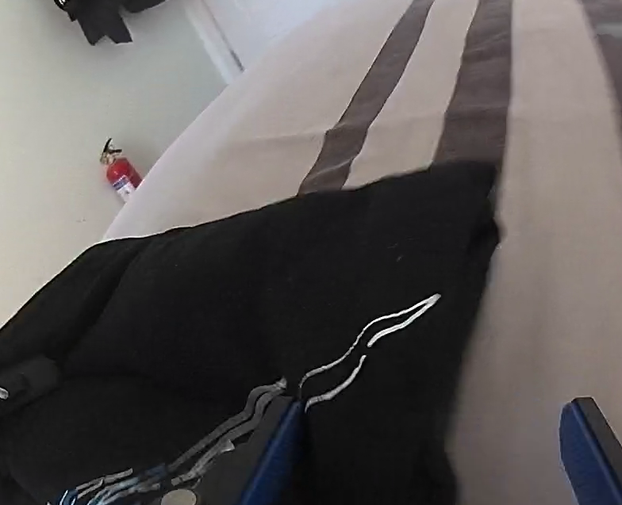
Input: What depth does the camera see point [317, 143] at? Report lengths in cm. Just the number.
Output: 35.9
Input: I need to know if point [67, 258] is closer than 400 cm to the camera.
Output: yes
Input: Find the depth of point [167, 166]. Report lengths in cm. Just the number.
Output: 54.3
